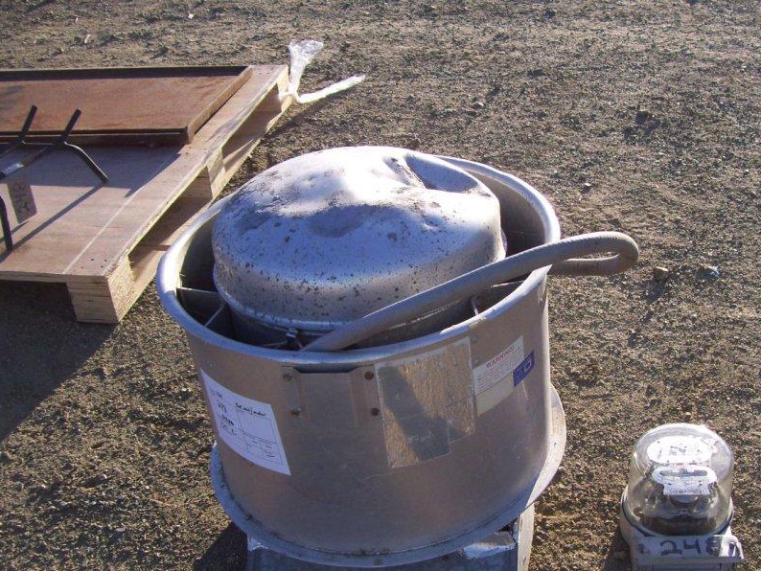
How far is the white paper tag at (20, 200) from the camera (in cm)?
345.5
